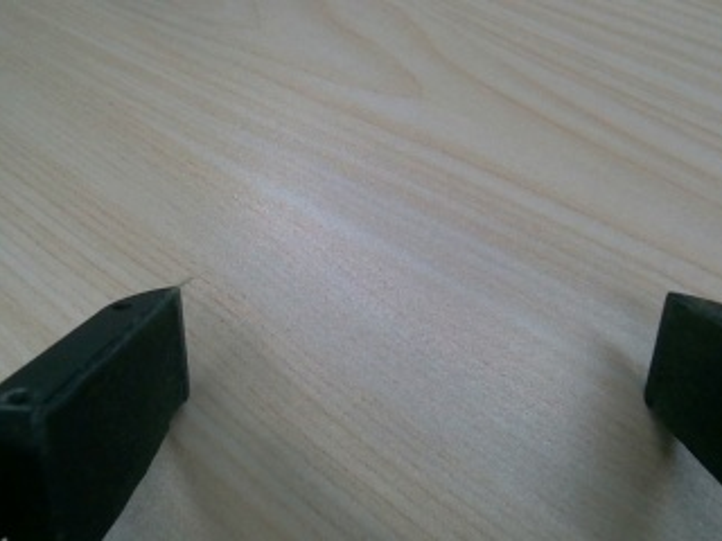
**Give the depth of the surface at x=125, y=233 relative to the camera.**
11.6 cm

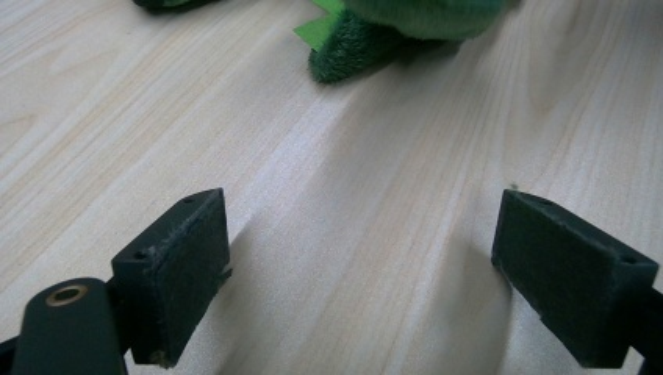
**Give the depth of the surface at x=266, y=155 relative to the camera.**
12.1 cm

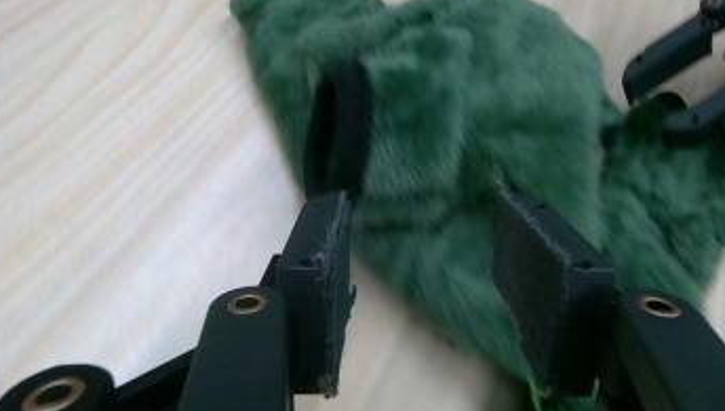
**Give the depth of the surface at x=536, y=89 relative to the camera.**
15.7 cm

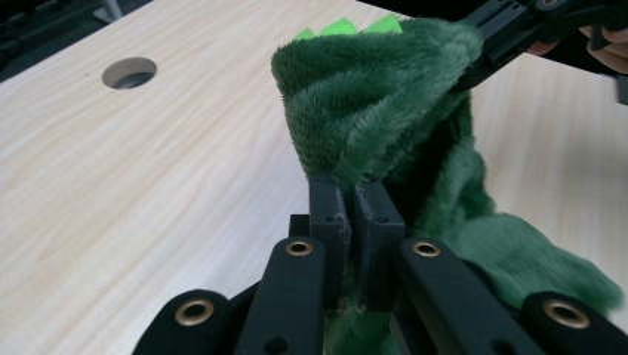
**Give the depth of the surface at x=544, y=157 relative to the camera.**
26.7 cm

